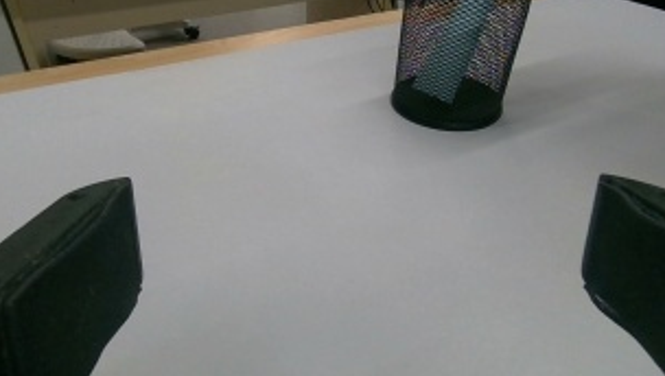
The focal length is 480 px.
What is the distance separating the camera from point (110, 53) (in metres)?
1.720

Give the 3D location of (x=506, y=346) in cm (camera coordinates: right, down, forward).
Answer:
(7.0, 6.4, 19.8)

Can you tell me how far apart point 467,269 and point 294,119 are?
0.559 ft

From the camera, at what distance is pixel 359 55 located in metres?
0.442

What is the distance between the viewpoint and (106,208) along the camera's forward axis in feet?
0.255

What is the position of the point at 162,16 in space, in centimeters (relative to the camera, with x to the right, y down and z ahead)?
(-50.5, -51.0, 136.4)

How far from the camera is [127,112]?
344 mm

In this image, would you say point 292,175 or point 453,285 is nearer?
point 453,285

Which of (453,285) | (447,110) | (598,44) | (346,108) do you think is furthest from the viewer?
(598,44)

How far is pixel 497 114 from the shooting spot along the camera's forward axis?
34.5 centimetres

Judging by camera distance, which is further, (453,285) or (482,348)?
(453,285)

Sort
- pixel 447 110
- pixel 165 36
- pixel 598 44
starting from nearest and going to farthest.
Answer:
pixel 447 110 → pixel 598 44 → pixel 165 36

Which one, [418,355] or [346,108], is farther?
[346,108]

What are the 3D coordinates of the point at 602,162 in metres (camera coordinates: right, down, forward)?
(0.171, -0.016, 0.307)

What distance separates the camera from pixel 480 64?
309 millimetres

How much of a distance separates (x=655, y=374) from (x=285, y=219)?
0.171 m

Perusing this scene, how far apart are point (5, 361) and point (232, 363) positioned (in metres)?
0.139

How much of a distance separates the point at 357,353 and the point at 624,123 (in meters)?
0.277

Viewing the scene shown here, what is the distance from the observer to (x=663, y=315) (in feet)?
0.248

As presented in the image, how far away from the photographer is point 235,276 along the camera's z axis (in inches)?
8.74

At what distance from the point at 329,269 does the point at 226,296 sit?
49mm

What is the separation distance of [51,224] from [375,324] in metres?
0.155

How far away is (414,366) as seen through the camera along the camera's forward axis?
189 millimetres
